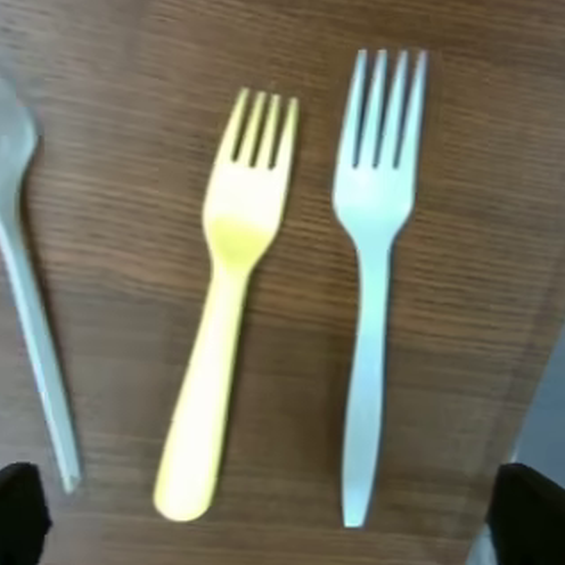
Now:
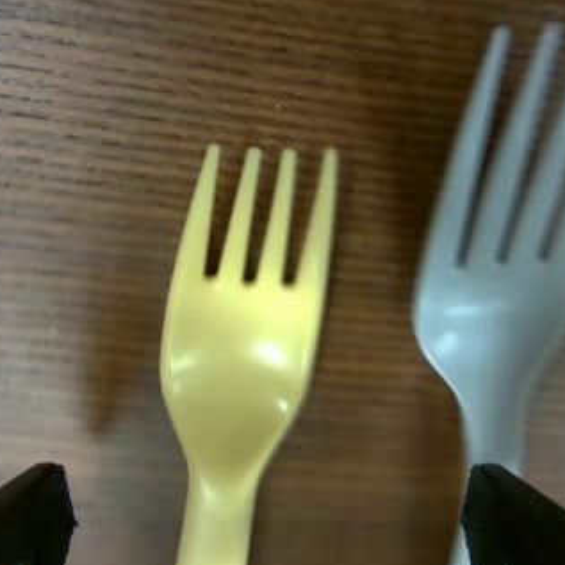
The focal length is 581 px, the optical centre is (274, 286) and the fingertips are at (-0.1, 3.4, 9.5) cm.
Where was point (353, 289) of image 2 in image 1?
[304, 180]
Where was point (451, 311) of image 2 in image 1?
[351, 194]
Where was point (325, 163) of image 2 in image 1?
[291, 104]
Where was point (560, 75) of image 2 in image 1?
[390, 75]
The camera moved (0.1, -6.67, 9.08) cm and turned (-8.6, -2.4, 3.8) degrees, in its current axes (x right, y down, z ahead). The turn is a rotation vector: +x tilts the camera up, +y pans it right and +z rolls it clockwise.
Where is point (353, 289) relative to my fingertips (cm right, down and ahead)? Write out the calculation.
In image 1: (304, 180)
Lens distortion: small
Without the rotation = (304, 180) rotated by (8.6, 2.4, -3.8) degrees = (320, 84)
Parallax in y = 84 - 289 = -205 px
Pixels from centre = 84 - 286 = -202 px
Depth = (focal length * move down - pixels from centre * move ahead) / parallax = (581 * (-6.67) - (-202) * 9.08) / (-205) = (-3875.27 - (-1834.16)) / (-205) = -2041.11 / (-205) = 10.0 cm
Right of the camera = (x - centre x) * depth / focal length = (353 - 274) * 10.0 / 581 = 1.4 cm
Down from the camera = (y - centre y) * depth / focal length = (289 - 286) * 10.0 / 581 = 0.1 cm
From the fingertips = (right, down, depth) - fingertips = (1.4, 0.1, 10.0) - (-0.1, 3.4, 9.5) = (1.5, -3.3, 0.5) cm
Between the fingers? no
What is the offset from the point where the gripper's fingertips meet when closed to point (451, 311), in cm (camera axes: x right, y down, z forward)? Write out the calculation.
In image 1: (351, 194)
Lens distortion: small
Without the rotation = (351, 194) rotated by (8.6, 2.4, -3.8) degrees = (370, 95)
Parallax in y = 95 - 311 = -216 px
Pixels from centre = 95 - 286 = -191 px
Depth = (focal length * move down - pixels from centre * move ahead) / parallax = (581 * (-6.67) - (-191) * 9.08) / (-216) = (-3875.27 - (-1734.28)) / (-216) = -2140.99 / (-216) = 9.9 cm
Right of the camera = (x - centre x) * depth / focal length = (451 - 274) * 9.9 / 581 = 3.0 cm
Down from the camera = (y - centre y) * depth / focal length = (311 - 286) * 9.9 / 581 = 0.4 cm
From the fingertips = (right, down, depth) - fingertips = (3.0, 0.4, 9.9) - (-0.1, 3.4, 9.5) = (3.1, -3.0, 0.4) cm
Between the fingers? no
